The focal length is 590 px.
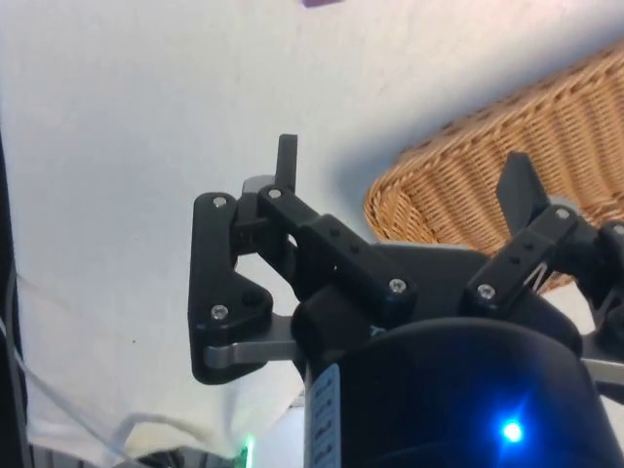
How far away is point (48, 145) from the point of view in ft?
1.690

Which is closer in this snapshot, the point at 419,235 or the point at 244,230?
the point at 244,230

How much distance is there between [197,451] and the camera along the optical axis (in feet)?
2.579

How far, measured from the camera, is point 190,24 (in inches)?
17.73

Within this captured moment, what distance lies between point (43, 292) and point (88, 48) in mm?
275

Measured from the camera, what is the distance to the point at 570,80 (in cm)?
40.9

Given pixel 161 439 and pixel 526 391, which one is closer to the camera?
pixel 526 391

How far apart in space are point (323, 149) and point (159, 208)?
0.538ft

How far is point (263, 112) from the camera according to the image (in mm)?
492

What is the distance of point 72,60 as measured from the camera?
0.470 metres

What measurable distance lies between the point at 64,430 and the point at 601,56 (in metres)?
0.716

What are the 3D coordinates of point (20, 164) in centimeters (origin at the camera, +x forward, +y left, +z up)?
(52.7, 25.8, 7.1)

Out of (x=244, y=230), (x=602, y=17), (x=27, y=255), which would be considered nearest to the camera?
(x=244, y=230)

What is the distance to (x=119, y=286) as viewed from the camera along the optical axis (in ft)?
2.005

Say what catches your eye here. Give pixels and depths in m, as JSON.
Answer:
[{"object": "basket", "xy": [458, 184], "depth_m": 0.515}]

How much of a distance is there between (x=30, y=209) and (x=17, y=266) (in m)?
0.077

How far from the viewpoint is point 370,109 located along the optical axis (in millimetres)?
489

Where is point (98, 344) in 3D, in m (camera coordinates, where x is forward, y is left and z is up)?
(0.663, 0.239, -0.112)
